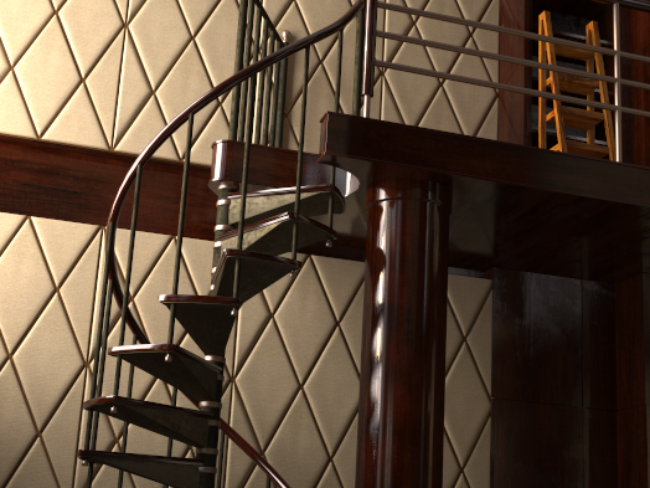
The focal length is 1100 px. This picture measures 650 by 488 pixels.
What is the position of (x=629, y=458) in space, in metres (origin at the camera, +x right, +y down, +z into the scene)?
(1.38, 0.97, 4.96)

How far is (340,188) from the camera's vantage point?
169 inches

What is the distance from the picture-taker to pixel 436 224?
4.03 metres

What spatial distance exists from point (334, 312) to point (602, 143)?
1529mm

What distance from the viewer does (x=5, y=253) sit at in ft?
14.6

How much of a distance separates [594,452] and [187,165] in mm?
2423

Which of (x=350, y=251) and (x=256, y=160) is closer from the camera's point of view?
(x=256, y=160)

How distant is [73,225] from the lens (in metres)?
4.58

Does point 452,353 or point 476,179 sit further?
point 452,353

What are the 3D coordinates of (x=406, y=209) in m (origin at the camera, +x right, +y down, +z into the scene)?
(0.30, -0.13, 4.01)

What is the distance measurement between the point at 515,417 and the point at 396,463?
134 cm

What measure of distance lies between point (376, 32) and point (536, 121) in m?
1.60

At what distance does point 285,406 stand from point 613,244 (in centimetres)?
155

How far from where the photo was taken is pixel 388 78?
17.1 feet

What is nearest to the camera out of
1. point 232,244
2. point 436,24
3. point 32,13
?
point 232,244

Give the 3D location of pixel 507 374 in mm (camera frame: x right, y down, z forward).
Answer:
(832, 593, 4995)

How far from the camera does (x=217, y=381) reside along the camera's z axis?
4.00 meters

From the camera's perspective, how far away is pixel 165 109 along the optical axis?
15.8 feet

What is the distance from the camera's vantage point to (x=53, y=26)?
4.78 meters

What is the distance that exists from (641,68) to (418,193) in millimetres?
1792

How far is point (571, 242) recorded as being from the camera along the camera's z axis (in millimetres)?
4681

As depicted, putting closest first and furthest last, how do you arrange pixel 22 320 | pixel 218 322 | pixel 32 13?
1. pixel 218 322
2. pixel 22 320
3. pixel 32 13

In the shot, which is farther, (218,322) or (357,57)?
(357,57)
